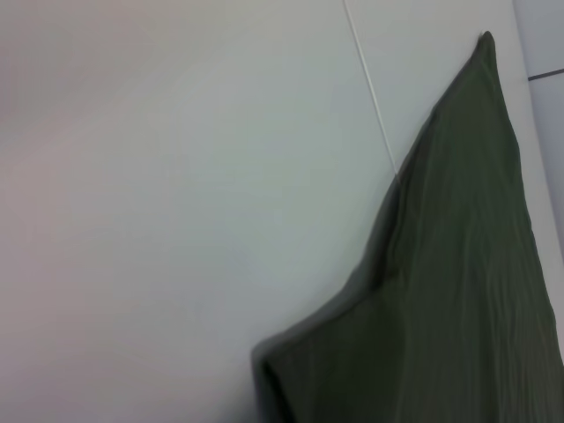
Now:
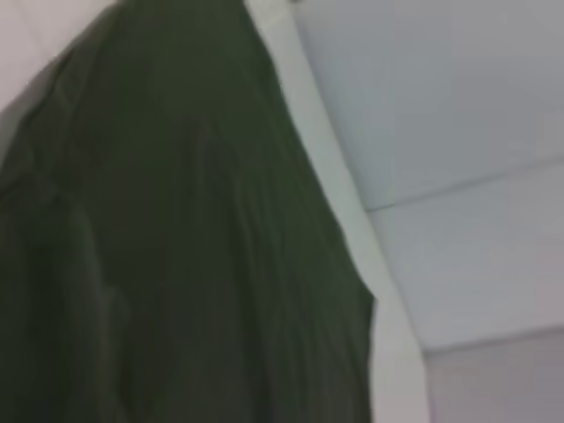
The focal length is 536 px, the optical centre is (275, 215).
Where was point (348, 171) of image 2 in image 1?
[559, 250]
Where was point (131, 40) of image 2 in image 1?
[439, 153]
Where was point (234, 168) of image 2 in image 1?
[487, 258]
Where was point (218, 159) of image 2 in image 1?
[477, 250]
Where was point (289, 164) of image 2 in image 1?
[521, 249]
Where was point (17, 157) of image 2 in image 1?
[383, 262]
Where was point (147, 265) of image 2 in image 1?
[435, 348]
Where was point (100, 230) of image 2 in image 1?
[416, 319]
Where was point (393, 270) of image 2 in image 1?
out of view
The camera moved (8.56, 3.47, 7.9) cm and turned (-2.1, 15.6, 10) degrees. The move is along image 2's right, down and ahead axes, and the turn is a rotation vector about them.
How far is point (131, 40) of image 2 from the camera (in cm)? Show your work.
Same point in image 1: (439, 153)
Lens distortion: small
With the camera's turn undone = (439, 153) rotated by (2.1, -15.6, -10) degrees = (275, 122)
Disparity in x = 275 - 131 = 144 px
Pixels from centre = 275 - 275 = 0 px
Depth = (focal length * move right - pixels from centre * move ahead) / disparity = (536 * 8.56 - 0 * 7.9) / 144 = (4588.16 - 0) / 144 = 4588.16 / 144 = 31.9 cm
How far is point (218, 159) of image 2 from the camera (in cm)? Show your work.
Same point in image 1: (477, 250)
Lens distortion: small
With the camera's turn undone = (477, 250) rotated by (2.1, -15.6, -10) degrees = (324, 208)
Disparity in x = 324 - 218 = 106 px
Pixels from centre = 324 - 275 = 49 px
Depth = (focal length * move right - pixels from centre * move ahead) / disparity = (536 * 8.56 - 49 * 7.9) / 106 = (4588.16 - 387.1) / 106 = 4201.06 / 106 = 39.6 cm
